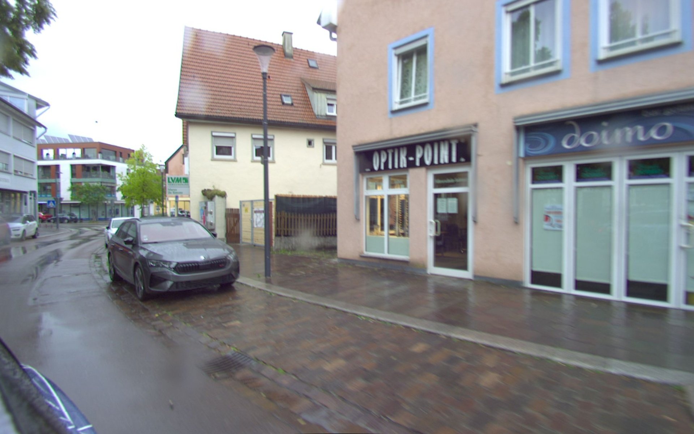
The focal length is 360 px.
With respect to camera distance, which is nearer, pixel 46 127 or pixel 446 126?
pixel 446 126

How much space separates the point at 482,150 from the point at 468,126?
20.9 inches

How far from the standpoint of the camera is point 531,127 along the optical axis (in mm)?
6345

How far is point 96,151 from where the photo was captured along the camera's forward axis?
64.4 meters

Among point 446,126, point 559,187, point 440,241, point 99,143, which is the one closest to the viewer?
point 559,187

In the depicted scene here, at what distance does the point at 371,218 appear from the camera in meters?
9.34

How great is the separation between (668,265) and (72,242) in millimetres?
24951

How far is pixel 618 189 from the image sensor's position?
5606mm

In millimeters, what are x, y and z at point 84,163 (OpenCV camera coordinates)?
(-42349, -8380, 59327)

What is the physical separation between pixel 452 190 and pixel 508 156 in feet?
4.32

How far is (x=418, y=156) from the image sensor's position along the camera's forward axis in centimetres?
787

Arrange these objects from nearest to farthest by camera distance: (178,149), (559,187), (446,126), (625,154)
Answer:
(625,154) → (559,187) → (446,126) → (178,149)

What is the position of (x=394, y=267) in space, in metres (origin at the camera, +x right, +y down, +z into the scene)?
(1.23, 1.18, 8.45)

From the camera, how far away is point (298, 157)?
1841 centimetres

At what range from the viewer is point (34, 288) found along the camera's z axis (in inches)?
285

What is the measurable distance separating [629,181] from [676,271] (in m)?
1.40

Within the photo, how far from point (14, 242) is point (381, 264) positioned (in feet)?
72.3

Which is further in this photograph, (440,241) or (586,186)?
(440,241)

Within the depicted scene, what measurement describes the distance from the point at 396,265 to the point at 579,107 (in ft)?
15.3

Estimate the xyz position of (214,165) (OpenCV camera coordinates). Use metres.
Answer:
(-6.07, -2.35, 17.17)

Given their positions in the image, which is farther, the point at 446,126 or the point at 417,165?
the point at 417,165

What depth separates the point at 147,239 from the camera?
23.2ft

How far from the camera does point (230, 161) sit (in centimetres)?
1739
